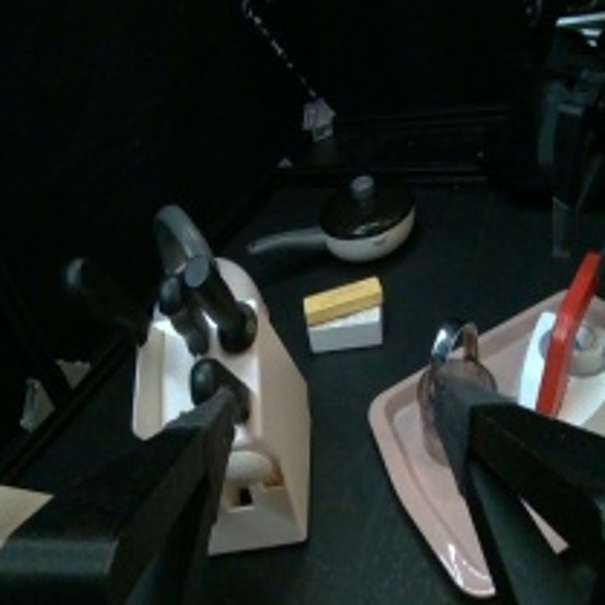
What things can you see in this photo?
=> There is a lidded pan, a white holder with black-handled utensils, a yellow and white block, a pink tray, a metal cup and a red-handled object.
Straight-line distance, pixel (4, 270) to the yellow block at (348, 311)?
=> Around 37.0 cm
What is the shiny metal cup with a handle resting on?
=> The metal cup is resting on a pink tray.
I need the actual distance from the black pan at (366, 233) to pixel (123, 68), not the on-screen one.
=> Around 35.0 cm
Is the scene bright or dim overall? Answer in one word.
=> Dim
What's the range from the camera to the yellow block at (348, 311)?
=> Around 48.5 cm
